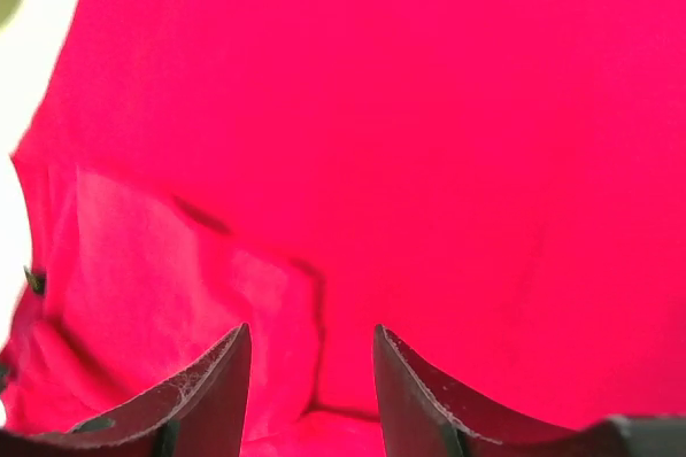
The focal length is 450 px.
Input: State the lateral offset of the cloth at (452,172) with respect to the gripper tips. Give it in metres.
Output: right: 0.05
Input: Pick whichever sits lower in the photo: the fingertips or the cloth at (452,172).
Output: the fingertips
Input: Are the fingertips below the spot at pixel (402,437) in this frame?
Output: no
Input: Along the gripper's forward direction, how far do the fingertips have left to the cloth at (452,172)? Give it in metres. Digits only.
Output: 0.06
